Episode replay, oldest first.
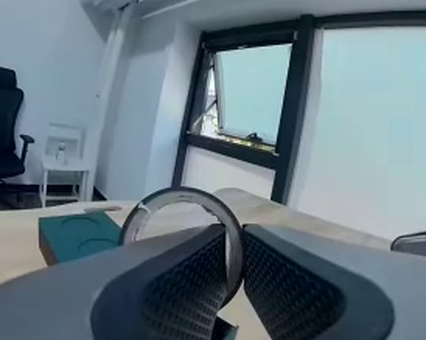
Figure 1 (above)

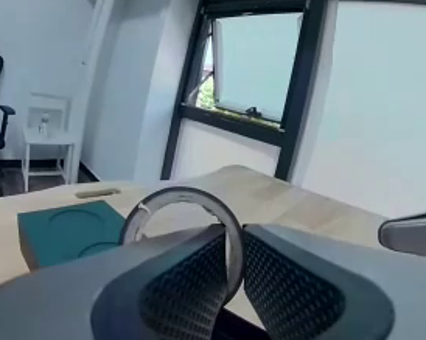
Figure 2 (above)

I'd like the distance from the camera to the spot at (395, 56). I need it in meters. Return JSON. {"value_m": 0.87}
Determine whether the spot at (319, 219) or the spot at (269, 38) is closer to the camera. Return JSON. {"value": "spot at (319, 219)"}
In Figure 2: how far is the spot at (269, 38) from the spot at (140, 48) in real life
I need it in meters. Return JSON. {"value_m": 0.96}
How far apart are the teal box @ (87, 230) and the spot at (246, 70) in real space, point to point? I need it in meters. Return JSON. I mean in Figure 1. {"value_m": 1.63}
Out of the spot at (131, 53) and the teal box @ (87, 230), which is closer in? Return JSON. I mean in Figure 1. {"value": "teal box @ (87, 230)"}
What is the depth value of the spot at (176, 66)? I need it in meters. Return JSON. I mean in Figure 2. {"value_m": 1.60}
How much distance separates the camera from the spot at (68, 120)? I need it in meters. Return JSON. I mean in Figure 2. {"value_m": 1.99}
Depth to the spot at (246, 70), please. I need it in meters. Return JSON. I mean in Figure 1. {"value_m": 1.71}
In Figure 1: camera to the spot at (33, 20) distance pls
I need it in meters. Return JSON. {"value_m": 1.63}
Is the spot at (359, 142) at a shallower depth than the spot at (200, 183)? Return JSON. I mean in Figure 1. {"value": true}
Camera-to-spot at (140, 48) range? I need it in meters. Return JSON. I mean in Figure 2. {"value_m": 1.57}
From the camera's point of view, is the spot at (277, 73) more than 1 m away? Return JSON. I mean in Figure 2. {"value": true}
